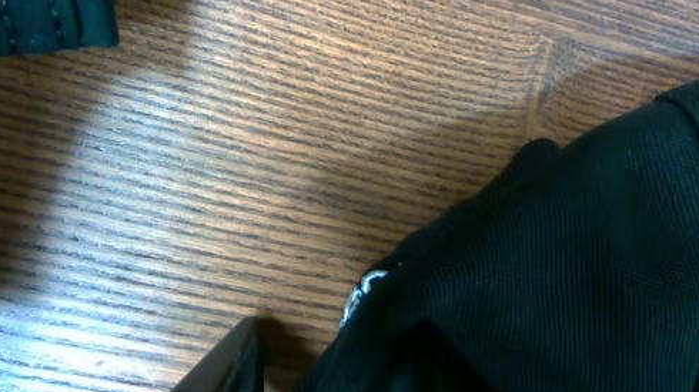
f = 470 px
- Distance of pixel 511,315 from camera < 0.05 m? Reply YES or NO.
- NO
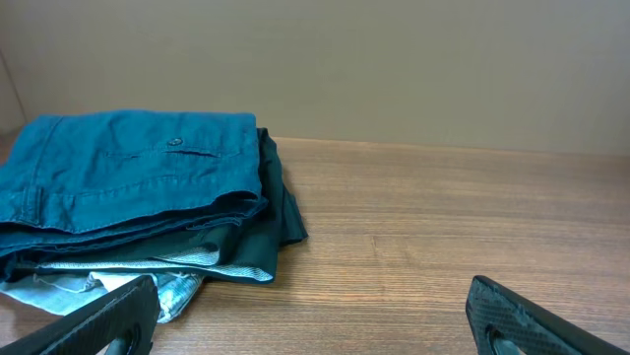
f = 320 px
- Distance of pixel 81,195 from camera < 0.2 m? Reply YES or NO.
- NO
